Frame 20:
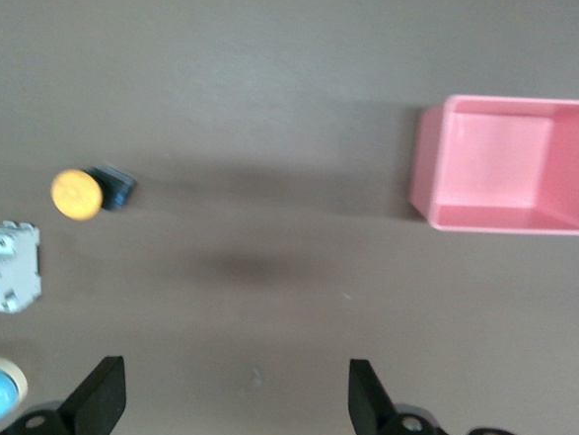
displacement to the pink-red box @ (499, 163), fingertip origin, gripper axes To get to the pink-red box @ (499, 163): 24.7 centimeters to the right, 10.0 centimeters up and 22.6 centimeters forward.
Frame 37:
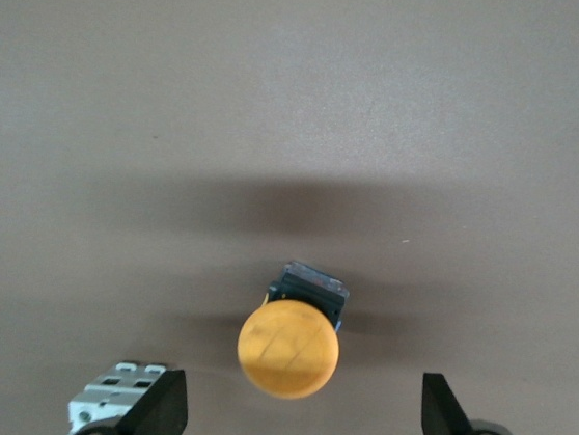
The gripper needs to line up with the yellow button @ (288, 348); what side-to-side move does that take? 0.7 centimeters to the left, roughly.
